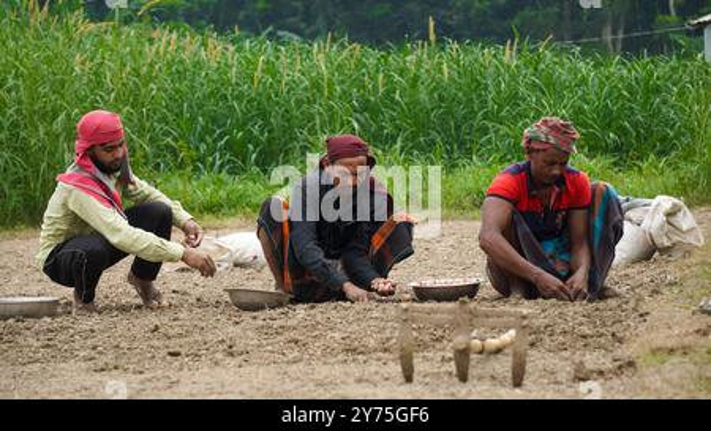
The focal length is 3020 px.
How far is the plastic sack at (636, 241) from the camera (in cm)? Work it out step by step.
Edges: (626, 220), (626, 266)
True span ≈ 28.4 cm
Span in the image = 266 - 220 = 46 px
Depth = focal length × true span / span in the image = 3020 × 28.4 / 46 = 1864.5 cm
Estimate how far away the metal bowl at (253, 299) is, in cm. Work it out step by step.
Edges: (228, 297), (290, 299)
True span ≈ 31.8 cm
Span in the image = √((290 - 228)² + (299 - 297)²) = 62 px
Depth = focal length × true span / span in the image = 3020 × 31.8 / 62 = 1549.0 cm
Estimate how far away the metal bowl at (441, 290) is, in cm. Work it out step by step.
Edges: (411, 291), (479, 288)
True span ≈ 34.3 cm
Span in the image = √((479 - 411)² + (291 - 288)²) = 68 px
Depth = focal length × true span / span in the image = 3020 × 34.3 / 68 = 1523.3 cm
